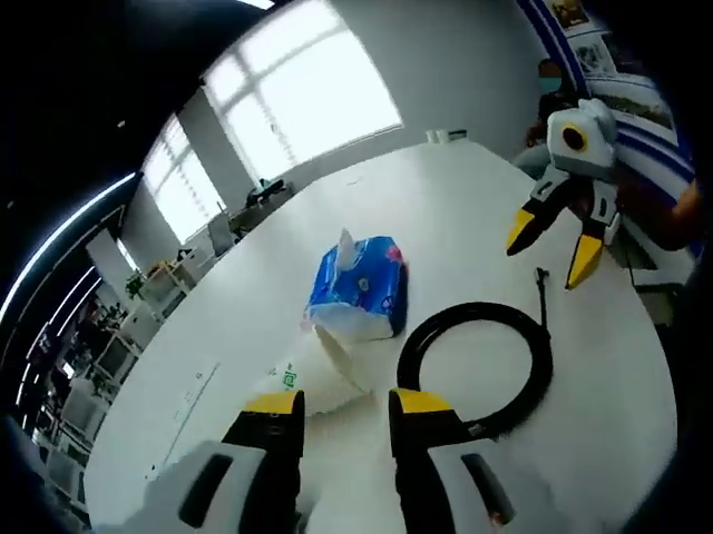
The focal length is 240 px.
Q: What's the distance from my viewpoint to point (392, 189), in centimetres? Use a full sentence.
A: The distance between the lens and point (392, 189) is 64.3cm.
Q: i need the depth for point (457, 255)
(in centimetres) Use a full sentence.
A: Seen from the camera, point (457, 255) lies at a depth of 29.0cm.
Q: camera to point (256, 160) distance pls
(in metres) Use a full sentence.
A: Relative to the camera, point (256, 160) sits at a depth of 2.196m.
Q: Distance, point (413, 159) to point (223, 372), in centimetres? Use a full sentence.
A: The straight-line distance between point (413, 159) and point (223, 372) is 101.2cm.
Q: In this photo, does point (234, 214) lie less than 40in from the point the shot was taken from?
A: No
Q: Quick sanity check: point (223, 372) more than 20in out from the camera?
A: No
